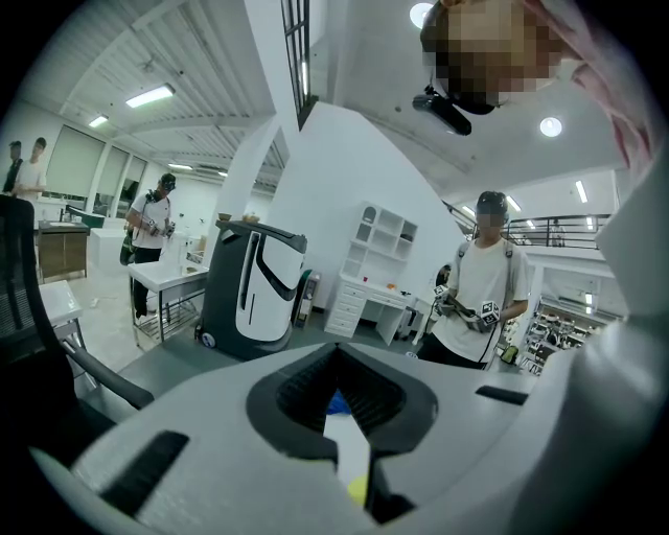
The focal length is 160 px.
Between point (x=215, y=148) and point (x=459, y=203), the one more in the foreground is point (x=215, y=148).
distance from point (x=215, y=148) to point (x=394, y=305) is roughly 480 centimeters
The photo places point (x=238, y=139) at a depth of 215 centimeters.
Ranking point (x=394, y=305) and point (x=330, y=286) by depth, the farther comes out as point (x=330, y=286).
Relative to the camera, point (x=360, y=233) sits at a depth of 226 centimeters.
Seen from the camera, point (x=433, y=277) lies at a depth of 259 centimeters.
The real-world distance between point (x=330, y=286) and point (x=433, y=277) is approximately 187 centimeters.
